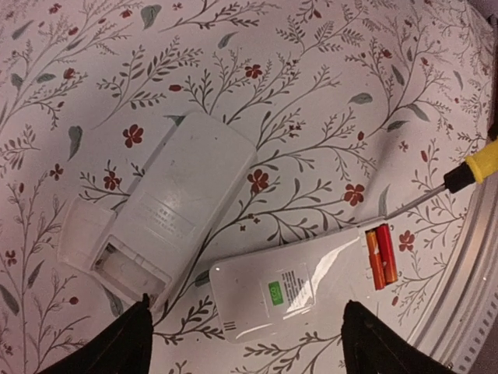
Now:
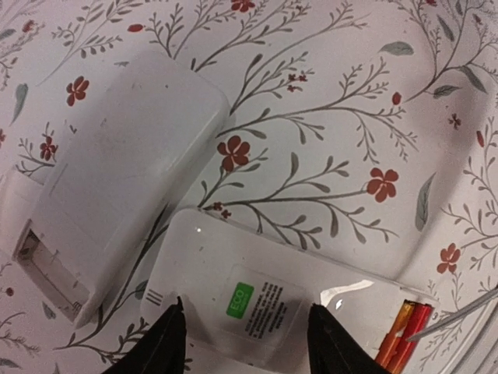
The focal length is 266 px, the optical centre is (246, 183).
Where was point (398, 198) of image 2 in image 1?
[365, 202]
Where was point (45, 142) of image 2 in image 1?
[108, 175]
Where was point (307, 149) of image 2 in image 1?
[304, 175]
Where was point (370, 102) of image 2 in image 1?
[343, 140]
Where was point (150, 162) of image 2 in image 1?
[211, 189]
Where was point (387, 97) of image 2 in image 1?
[354, 135]
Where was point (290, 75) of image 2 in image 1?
[290, 126]
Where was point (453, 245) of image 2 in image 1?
[408, 231]
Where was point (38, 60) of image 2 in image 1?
[88, 106]
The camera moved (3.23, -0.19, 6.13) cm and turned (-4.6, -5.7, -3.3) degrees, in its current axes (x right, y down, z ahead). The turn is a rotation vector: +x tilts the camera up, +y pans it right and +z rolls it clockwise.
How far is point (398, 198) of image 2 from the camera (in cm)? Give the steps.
Match in image 1: (365, 202)
Lens distortion: too large to triangulate
Depth ≈ 11.8 cm
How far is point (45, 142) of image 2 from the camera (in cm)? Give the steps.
Match in image 1: (108, 175)
Lens distortion: too large to triangulate
Depth ≈ 11.7 cm
